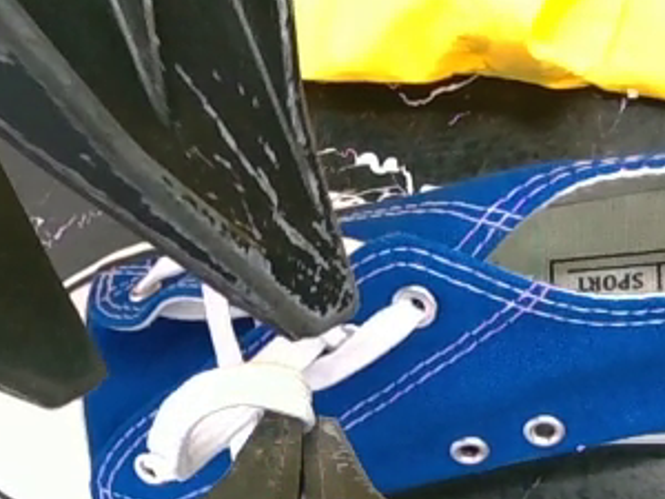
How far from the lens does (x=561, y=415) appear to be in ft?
0.59

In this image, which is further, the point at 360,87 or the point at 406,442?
the point at 360,87

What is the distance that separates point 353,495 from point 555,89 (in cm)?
17.3

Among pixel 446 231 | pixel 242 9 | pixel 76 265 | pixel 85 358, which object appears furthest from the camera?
pixel 76 265

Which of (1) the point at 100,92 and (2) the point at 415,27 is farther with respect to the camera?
(2) the point at 415,27

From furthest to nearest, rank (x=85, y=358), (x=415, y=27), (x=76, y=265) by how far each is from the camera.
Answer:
(x=76, y=265)
(x=415, y=27)
(x=85, y=358)

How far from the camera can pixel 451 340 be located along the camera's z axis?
0.18 meters

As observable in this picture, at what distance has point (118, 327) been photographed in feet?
0.74

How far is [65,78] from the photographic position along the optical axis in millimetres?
85

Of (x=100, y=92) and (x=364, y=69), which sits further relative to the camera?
(x=364, y=69)

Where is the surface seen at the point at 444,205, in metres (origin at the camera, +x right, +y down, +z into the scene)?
(0.023, -0.009, 0.184)

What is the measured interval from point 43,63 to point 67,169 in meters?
0.01

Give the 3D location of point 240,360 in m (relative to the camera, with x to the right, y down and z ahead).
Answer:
(-0.019, 0.023, 0.181)

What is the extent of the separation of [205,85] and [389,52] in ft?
0.47

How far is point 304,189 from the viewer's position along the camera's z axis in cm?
11.4

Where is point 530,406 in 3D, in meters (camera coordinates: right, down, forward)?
(0.042, 0.033, 0.180)

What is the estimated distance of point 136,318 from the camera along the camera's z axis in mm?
220

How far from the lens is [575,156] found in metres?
0.24

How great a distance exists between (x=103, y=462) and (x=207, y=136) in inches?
5.48

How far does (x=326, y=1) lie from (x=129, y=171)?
0.18 metres

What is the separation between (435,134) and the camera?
0.841ft

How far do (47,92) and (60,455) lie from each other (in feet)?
0.54

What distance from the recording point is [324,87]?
0.903 feet
